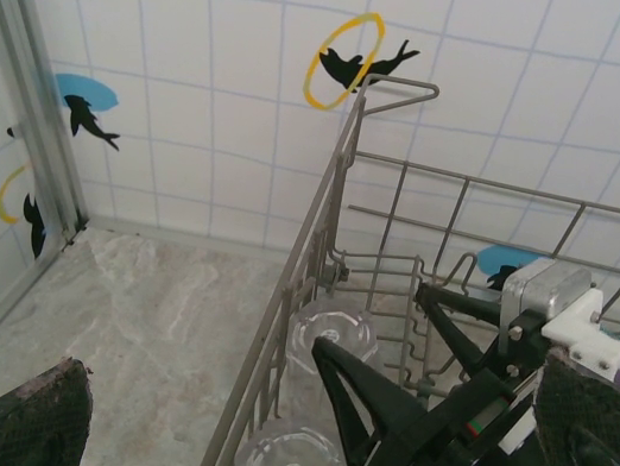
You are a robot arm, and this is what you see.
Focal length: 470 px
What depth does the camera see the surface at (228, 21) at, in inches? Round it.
17 in.
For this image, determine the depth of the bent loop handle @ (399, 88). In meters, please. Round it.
0.46 m.
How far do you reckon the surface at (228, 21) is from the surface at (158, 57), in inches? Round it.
3 in.
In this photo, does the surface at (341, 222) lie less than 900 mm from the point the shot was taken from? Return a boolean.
True
